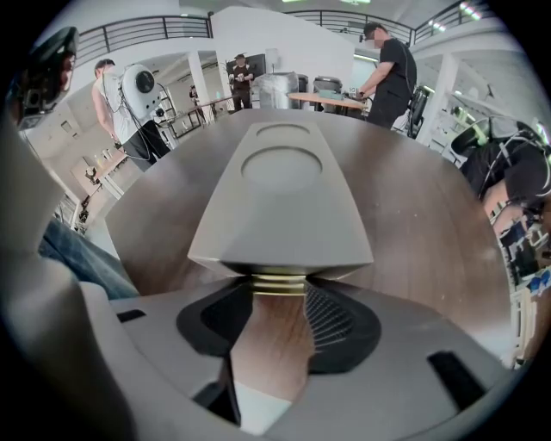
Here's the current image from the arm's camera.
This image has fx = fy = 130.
What distance separates the spot at (169, 182) from the camera? Give it in millimetres. A rough figure will do. Tell me briefly.
Roughly 247 mm from the viewpoint.
Of the spot at (365, 178) and the spot at (172, 158), which is a longer way from the camera? Answer in a sentence.
The spot at (172, 158) sits farther back.
Guess how far the spot at (345, 144) is from the lens. Give it in millimetres. A rough figure will do. Answer in a sentence.
I'd say 299 mm.
What depth does the camera see the spot at (177, 178) at? Give it in millimetres. A rough figure will do. Tell me briefly.
250 mm.
How far is the spot at (229, 137) from where the picture was taken? Give it in millimetres. A rough figure will do. Answer in a sentence.
That's 358 mm.
Camera-to-spot at (207, 141) range? Give it in millimetres. A rough figure will do. Tell me briefly.
Approximately 357 mm.
how far is the spot at (365, 178) from the spot at (169, 182) in real life
Give it in millimetres. A rough figure will do. Answer in a sentence.
I get 422 mm.
Quick check: how far is the spot at (345, 144) from the spot at (207, 141)? Give it in millimetres. A rough figure will do. Tell me briefly.
413 mm or so.
